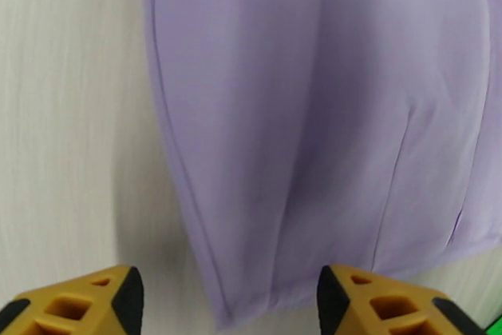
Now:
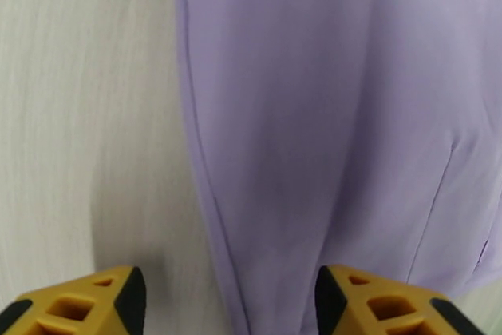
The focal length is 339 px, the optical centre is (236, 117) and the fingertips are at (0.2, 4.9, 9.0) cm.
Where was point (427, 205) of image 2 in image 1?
[388, 172]
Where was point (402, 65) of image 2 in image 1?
[353, 41]
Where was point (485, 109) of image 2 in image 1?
[444, 80]
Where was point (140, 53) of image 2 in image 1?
[115, 37]
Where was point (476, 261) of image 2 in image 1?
[450, 232]
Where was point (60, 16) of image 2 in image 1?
[48, 8]
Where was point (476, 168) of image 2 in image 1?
[438, 136]
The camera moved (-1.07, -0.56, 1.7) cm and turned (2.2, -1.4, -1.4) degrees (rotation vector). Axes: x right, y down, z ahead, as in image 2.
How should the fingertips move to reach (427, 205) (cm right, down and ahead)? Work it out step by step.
Same point in image 1: (388, 172)
Lens distortion: too large to triangulate
Depth by eye ≈ 13.4 cm
Right of the camera ≈ 9.0 cm
Down from the camera ≈ 4.1 cm
Offset = (right, down, depth) - fingertips = (9.0, 4.1, 13.4) - (0.2, 4.9, 9.0) = (8.8, -0.8, 4.4) cm
Would the fingertips close on that exact spot? no
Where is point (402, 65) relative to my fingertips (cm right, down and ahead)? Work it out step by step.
Same point in image 1: (353, 41)
Lens distortion: too large to triangulate
Depth by eye ≈ 12.0 cm
Right of the camera ≈ 6.6 cm
Down from the camera ≈ -2.1 cm
Offset = (right, down, depth) - fingertips = (6.6, -2.1, 12.0) - (0.2, 4.9, 9.0) = (6.4, -7.0, 3.0) cm
Would the fingertips close on that exact spot? no
